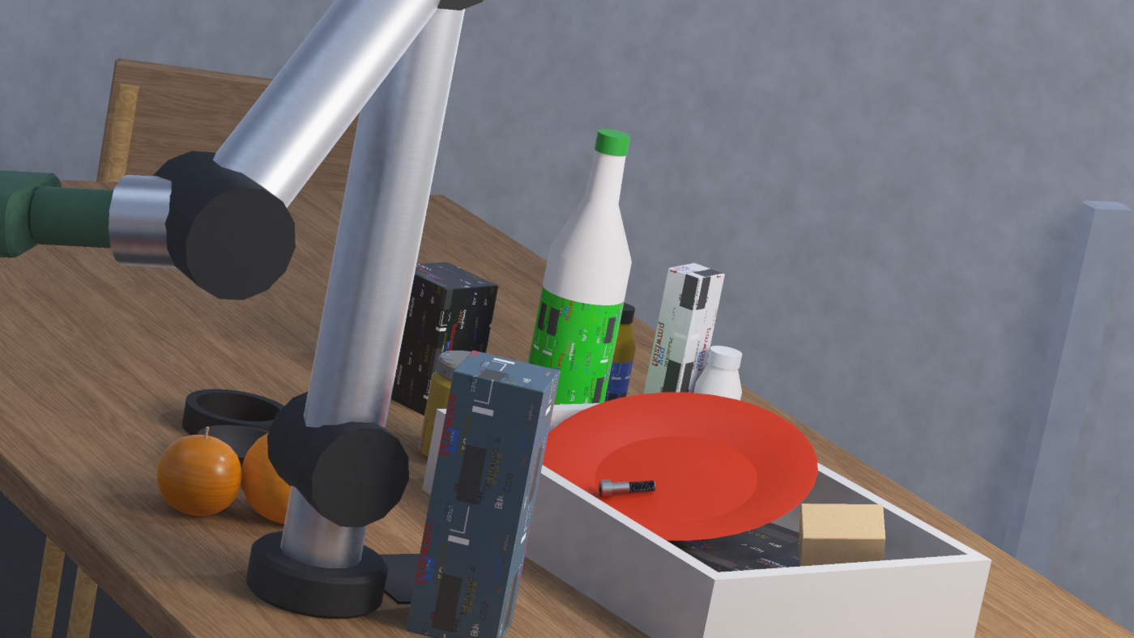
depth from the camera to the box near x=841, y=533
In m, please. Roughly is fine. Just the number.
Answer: 3.2
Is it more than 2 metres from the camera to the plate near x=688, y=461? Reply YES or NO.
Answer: YES
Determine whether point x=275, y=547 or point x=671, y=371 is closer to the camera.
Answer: point x=275, y=547
